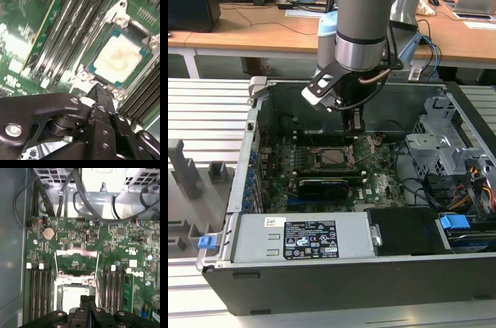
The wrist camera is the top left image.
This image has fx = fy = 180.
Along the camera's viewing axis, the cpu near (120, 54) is one hundred ninety-five millimetres out.
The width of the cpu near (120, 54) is forty-three millimetres.
